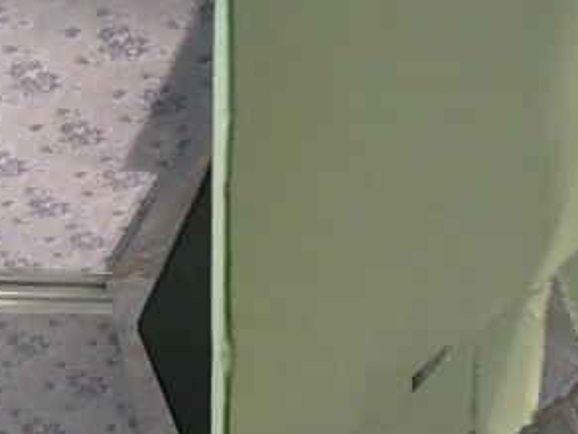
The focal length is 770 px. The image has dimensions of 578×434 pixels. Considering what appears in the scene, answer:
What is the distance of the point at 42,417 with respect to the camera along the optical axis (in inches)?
33.02

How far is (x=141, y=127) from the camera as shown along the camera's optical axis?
784 mm

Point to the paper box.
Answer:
(464,119)

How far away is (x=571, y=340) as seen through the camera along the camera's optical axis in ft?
1.37

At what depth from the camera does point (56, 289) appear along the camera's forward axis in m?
0.94

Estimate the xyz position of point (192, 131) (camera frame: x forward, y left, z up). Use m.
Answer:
(0.813, 0.102, 0.088)

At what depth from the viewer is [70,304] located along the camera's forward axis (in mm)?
946

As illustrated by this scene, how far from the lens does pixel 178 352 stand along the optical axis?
0.64m

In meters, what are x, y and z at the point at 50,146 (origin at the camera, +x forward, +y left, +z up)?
(0.766, 0.240, 0.070)

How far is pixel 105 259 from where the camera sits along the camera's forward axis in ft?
3.10

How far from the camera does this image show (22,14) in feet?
2.10
